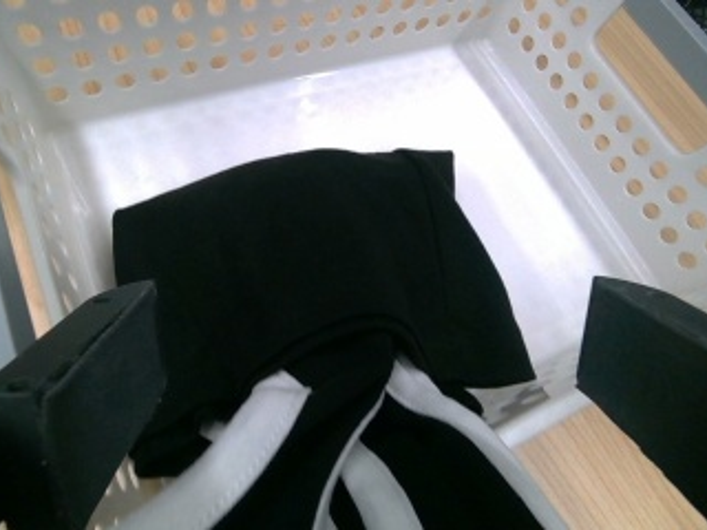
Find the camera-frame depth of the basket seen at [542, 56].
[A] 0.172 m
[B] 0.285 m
[B]
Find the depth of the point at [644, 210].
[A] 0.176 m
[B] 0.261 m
[B]
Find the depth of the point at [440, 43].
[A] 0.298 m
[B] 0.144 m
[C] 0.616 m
[A]
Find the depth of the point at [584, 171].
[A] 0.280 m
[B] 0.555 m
[A]
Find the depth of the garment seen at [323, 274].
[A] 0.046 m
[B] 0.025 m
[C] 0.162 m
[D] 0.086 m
[C]
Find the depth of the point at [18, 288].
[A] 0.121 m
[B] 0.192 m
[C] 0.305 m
[A]
